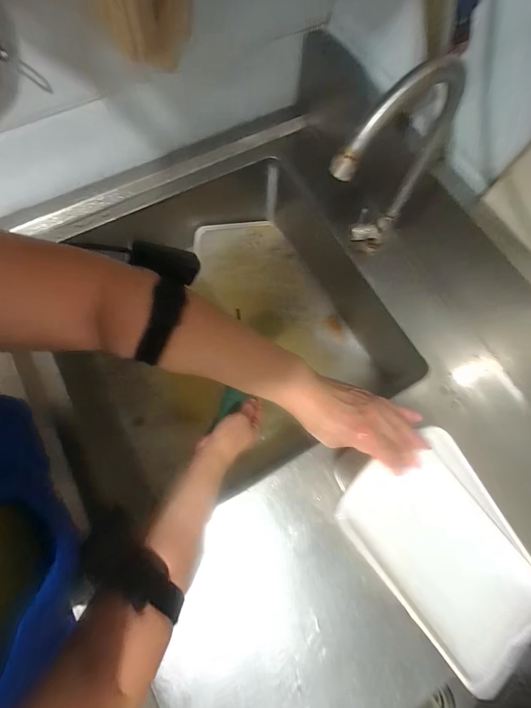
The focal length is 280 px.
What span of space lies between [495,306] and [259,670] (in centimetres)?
59.5

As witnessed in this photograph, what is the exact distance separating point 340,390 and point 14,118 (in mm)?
564

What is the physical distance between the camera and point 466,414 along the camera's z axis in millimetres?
478

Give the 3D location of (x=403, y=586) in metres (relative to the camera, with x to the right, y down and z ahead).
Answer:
(0.149, 0.251, 0.307)

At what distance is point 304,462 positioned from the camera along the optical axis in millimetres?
395

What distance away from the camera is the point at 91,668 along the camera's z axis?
0.715 ft

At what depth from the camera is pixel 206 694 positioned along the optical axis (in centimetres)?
33.1

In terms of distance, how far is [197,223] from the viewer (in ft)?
1.958

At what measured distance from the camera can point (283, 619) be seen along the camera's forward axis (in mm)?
368

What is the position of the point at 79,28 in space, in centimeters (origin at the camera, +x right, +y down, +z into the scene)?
(-22.1, -38.7, 33.8)

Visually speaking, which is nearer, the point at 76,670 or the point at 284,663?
the point at 76,670

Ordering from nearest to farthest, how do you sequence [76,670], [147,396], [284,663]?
1. [76,670]
2. [284,663]
3. [147,396]

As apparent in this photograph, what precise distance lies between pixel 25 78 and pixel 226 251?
406mm

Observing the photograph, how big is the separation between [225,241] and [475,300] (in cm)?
51.9

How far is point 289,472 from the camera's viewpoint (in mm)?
393

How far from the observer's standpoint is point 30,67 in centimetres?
35.1

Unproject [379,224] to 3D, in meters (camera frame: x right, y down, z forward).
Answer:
(0.182, -0.206, 0.453)

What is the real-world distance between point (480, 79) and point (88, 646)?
0.728 m

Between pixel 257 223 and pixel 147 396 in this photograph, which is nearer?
pixel 147 396

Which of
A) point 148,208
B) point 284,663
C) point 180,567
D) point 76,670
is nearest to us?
point 76,670

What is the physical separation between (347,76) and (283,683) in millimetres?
936

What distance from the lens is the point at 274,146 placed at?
1.868ft
